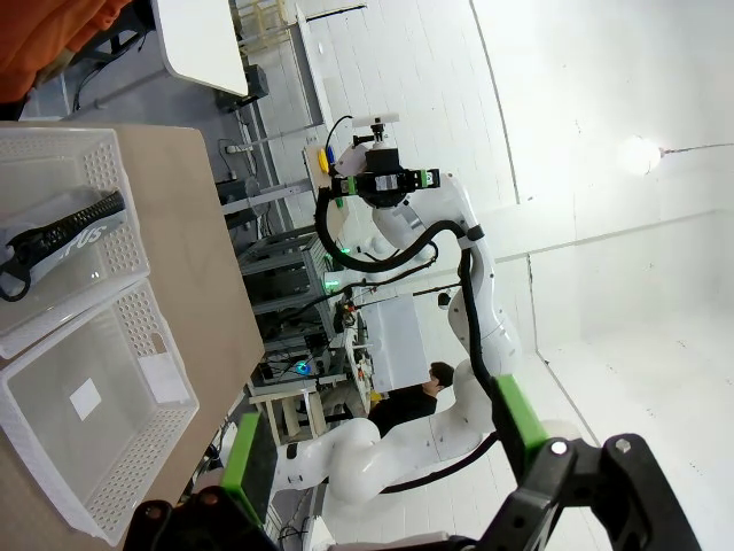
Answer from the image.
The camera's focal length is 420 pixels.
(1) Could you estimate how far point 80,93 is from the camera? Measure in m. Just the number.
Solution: 1.408
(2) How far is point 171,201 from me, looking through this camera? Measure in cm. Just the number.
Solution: 74.4
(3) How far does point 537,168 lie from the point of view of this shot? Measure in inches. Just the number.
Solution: 142.9
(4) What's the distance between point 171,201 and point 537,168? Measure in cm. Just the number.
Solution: 362.2
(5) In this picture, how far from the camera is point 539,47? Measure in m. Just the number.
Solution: 3.246
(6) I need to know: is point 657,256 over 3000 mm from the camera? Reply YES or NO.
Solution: YES.
